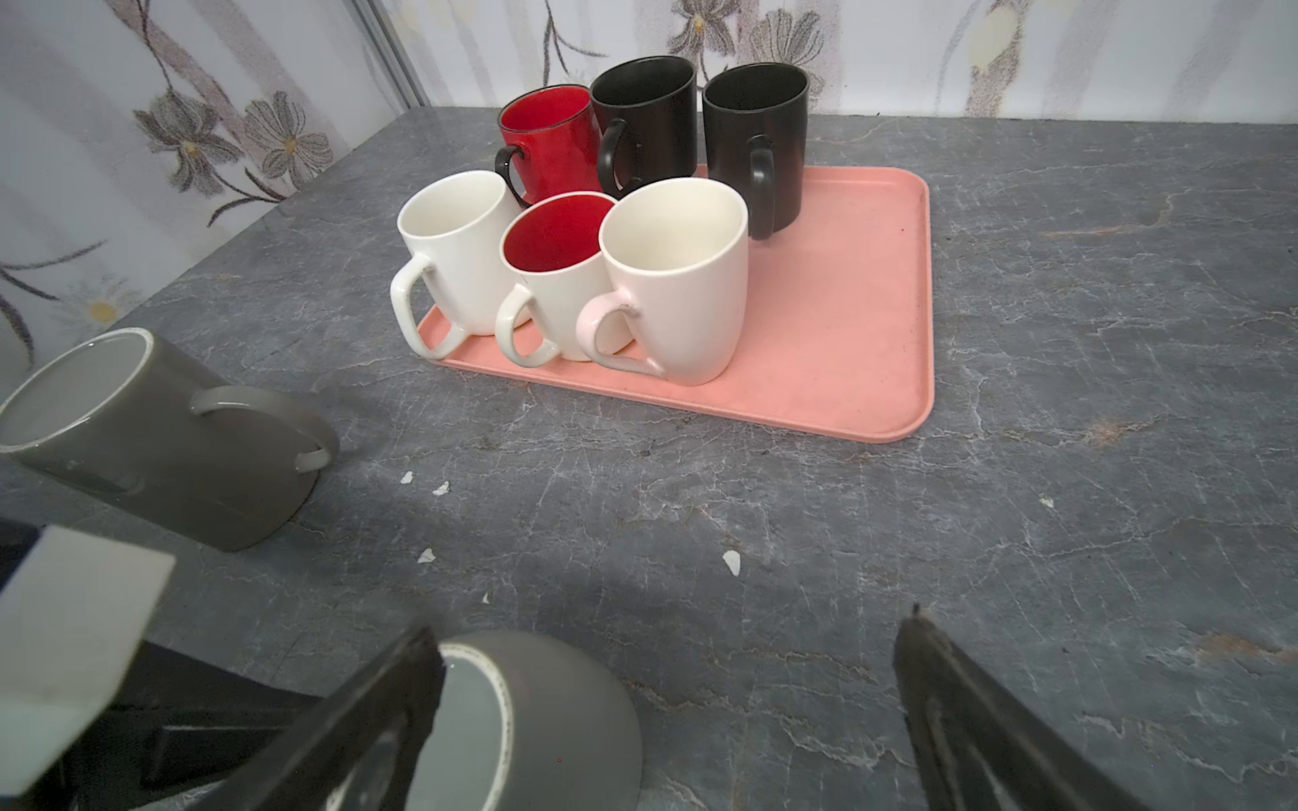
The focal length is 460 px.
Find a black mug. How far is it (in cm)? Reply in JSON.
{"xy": [737, 122], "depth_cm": 32.8}
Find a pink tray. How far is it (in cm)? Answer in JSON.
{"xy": [831, 367], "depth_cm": 30.1}
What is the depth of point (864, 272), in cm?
34.7
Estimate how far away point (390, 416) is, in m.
0.343
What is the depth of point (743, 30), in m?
0.527
